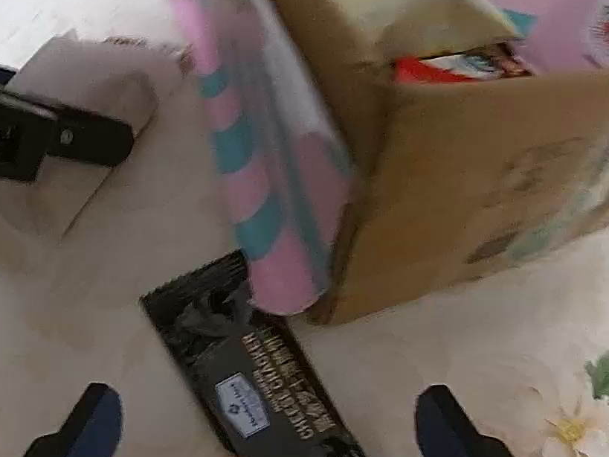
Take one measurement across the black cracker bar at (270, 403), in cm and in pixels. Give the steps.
True size ≈ 3.5 cm
Opposite edges: (215, 433), (319, 378)
Size in the image = √((319 − 215)² + (433 − 378)²) = 118 px
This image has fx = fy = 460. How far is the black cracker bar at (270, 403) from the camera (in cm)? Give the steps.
Depth = focal length × true size / size in the image = 460 × 3.5 / 118 = 13.6 cm
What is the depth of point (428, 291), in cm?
14.4
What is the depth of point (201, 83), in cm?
19.6
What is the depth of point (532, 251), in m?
0.14
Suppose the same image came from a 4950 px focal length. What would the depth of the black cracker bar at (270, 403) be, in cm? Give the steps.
Depth = focal length × true size / size in the image = 4950 × 3.5 / 118 = 146.8 cm
